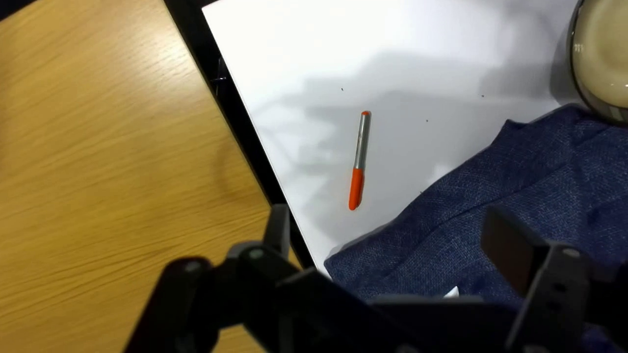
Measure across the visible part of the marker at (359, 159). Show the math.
Physical size ≈ 14.0 cm
Endpoints: (353, 209), (366, 111)
Size in the image = sqrt((366 - 353)^2 + (209 - 111)^2) = 99 px
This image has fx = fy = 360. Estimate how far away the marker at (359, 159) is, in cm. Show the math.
Depth = focal length * physical size / size in the image = 360 * 14.0 / 99 = 50.9 cm
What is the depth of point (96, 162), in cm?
48.3
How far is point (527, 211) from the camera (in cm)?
44.0
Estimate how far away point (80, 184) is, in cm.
49.8
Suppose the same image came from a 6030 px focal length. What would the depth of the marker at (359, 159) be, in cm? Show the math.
Depth = focal length * physical size / size in the image = 6030 * 14.0 / 99 = 852.7 cm
